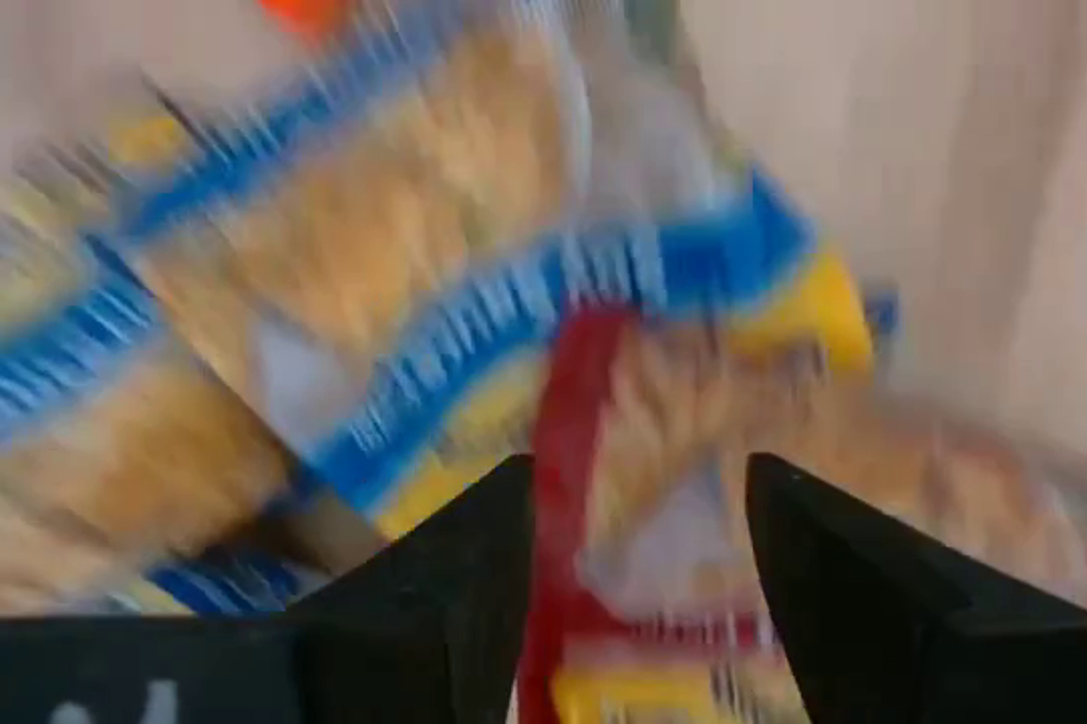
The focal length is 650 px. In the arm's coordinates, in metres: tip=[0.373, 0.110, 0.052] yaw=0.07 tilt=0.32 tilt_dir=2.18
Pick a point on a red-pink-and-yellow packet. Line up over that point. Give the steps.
Red-pink-and-yellow packet: at (697, 501)
Where the gripper would land: (656, 448)
Gap right in the picture: about 0.008 m
Gap up in the picture: about -0.012 m
Picture right, in the arm's axes = (cos(yaw), sin(yaw)) = (cos(0.07), sin(0.07)) = (0.998, 0.070)
Picture up, in the arm's axes = (-sin(yaw), cos(yaw)) = (-0.070, 0.998)
Move = gap right * picture right + gap up * picture up = 0.008 * (0.998, 0.070) + (-0.012) * (-0.070, 0.998) = (0.009, -0.011) m
Target = tip + move = (0.373, 0.110) + (0.009, -0.011) = (0.382, 0.099) m
Distance to move = sqrt(0.009^2 + (-0.011)^2) = 0.014 m
Lined up before the move (within 0.02 m)? 0.014 < 0.02, so yes
